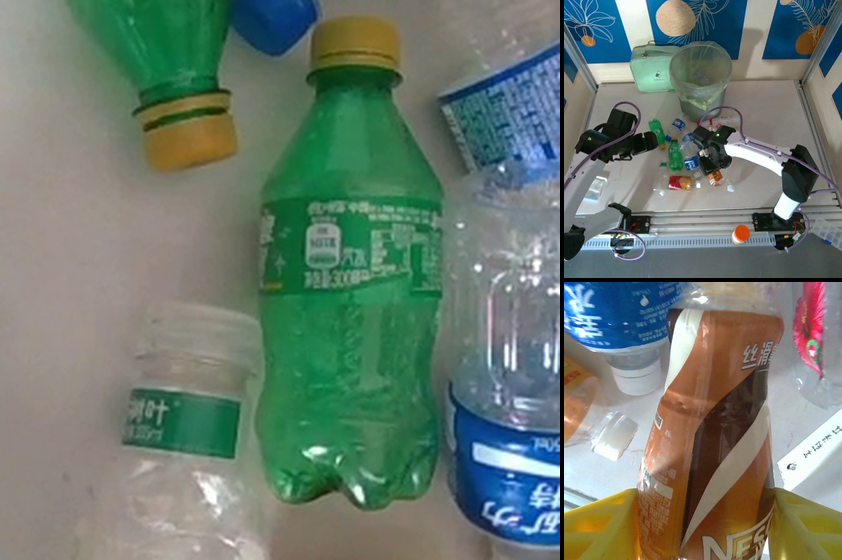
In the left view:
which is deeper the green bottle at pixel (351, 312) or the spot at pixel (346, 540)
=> spot at pixel (346, 540)
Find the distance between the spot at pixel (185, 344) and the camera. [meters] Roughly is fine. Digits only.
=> 0.29
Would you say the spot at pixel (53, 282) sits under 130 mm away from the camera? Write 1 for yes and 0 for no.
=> 0
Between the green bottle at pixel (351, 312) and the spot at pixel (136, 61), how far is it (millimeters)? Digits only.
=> 102
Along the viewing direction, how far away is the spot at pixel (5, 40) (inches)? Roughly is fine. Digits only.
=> 12
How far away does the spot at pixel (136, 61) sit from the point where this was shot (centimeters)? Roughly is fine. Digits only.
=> 28
